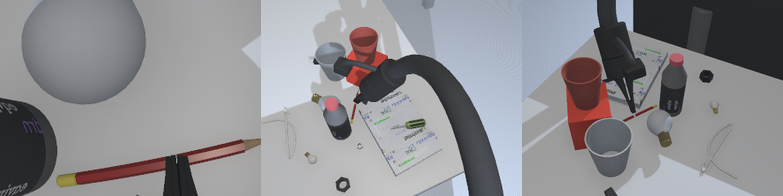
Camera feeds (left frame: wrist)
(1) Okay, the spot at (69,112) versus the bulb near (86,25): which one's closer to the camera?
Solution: the bulb near (86,25)
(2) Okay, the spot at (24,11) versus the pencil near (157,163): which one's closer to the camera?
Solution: the pencil near (157,163)
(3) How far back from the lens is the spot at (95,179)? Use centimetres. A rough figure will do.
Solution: I'd estimate 15 centimetres.
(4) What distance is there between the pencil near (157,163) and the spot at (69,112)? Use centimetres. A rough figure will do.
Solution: About 6 centimetres apart.
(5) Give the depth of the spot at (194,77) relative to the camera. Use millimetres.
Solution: It's roughly 155 millimetres from the lens.
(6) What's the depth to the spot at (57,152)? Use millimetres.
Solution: Estimated at 164 millimetres.
